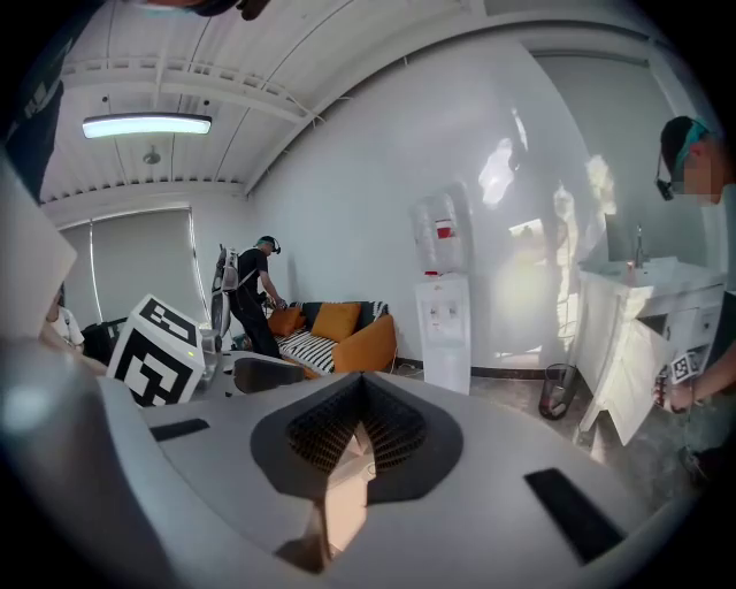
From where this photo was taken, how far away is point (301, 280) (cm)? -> Roughly 213.7 cm.
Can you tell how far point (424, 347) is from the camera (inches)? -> Roughly 40.6 in.
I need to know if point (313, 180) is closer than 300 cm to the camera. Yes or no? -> Yes.
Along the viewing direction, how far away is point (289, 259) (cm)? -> Roughly 221.7 cm.
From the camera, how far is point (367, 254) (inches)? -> Roughly 59.0 in.
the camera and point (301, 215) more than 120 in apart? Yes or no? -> No.
